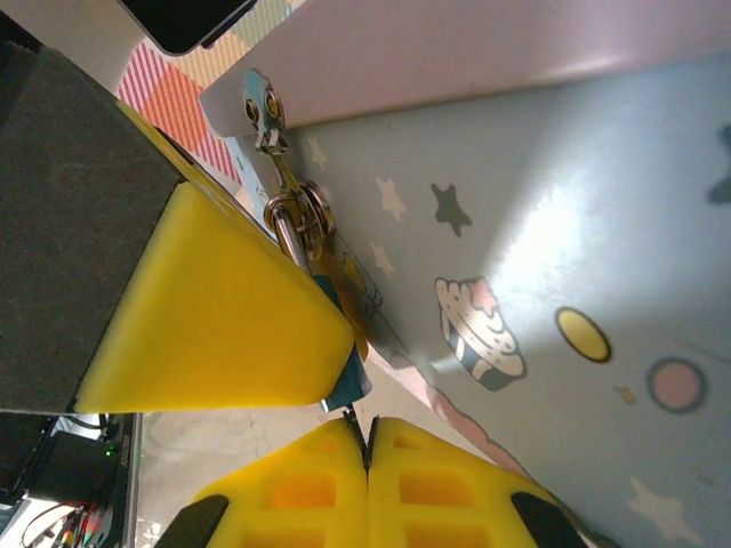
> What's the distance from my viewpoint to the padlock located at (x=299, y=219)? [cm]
9.2
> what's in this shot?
A wrist-camera view of yellow gripper jaws next to a decorated metal box with a latch, with another large yellow part on the left.
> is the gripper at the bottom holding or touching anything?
Tips at the lock's lower end; grasp unclear
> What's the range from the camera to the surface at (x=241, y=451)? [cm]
28.8
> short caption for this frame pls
Yellow gripper beside a latched, patterned tin
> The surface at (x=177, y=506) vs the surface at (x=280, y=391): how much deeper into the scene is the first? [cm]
24.3
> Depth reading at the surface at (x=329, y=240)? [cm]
9.6
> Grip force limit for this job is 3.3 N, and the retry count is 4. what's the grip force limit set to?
The grip force limit is 3.3 N.
